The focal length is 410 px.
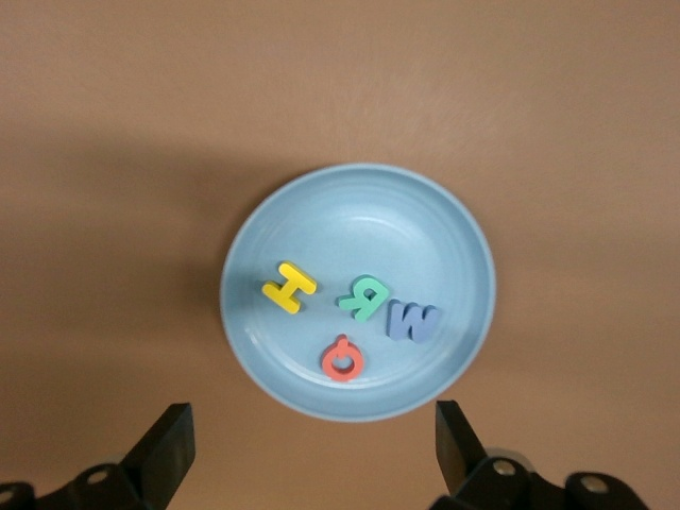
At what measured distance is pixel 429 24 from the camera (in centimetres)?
27.2

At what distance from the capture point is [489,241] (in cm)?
31.6

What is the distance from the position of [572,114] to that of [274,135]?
0.702ft

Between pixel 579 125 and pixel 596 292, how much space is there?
0.135m

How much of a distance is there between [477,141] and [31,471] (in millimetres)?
442

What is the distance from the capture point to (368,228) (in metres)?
0.301

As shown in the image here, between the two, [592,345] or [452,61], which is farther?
[592,345]

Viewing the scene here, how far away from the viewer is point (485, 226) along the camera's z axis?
1.024ft

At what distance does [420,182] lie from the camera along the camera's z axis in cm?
27.9

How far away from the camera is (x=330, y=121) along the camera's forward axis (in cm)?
28.4

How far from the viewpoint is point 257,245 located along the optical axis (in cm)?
29.3

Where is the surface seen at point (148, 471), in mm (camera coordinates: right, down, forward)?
(-55, 60, 115)

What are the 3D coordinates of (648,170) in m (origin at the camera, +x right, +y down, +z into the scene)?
(0.233, -0.066, 0.310)

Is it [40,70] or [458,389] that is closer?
[40,70]

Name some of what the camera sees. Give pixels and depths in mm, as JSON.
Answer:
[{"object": "uppercase letters", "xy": [360, 303], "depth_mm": 309}]

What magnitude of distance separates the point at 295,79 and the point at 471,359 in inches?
9.41

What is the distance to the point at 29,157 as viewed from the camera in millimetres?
275

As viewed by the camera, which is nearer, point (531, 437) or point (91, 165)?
point (91, 165)
